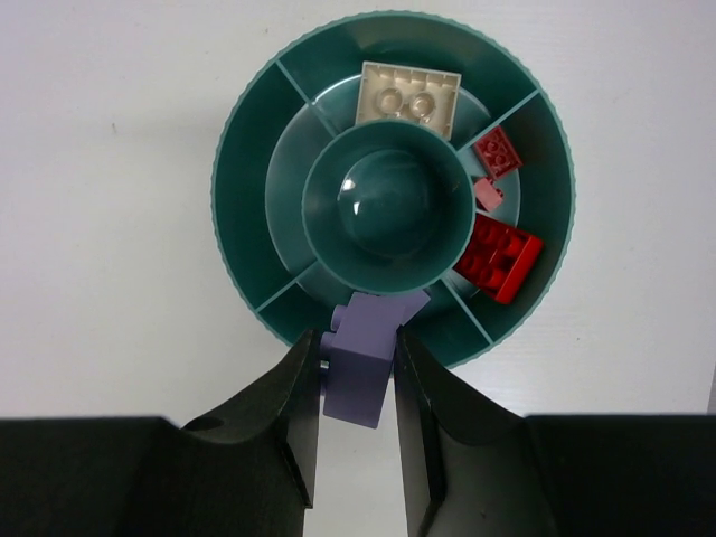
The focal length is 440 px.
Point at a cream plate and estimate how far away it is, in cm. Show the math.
Pixel: (408, 99)
Opposite edges: (359, 90), (455, 107)
Span in pixels = √((455 − 359)² + (107 − 90)²) = 97 px
True span ≈ 4.8 cm
Depth = focal length × true span ÷ span in pixels = 440 × 4.8 ÷ 97 = 21.8 cm
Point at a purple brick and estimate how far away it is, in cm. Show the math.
Pixel: (360, 364)
Opposite edges: (335, 417), (383, 296)
Span in pixels = √((383 − 335)² + (417 − 296)²) = 130 px
True span ≈ 4.3 cm
Depth = focal length × true span ÷ span in pixels = 440 × 4.3 ÷ 130 = 14.6 cm
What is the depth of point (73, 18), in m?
0.263
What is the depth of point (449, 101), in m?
0.214
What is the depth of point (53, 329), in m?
0.301
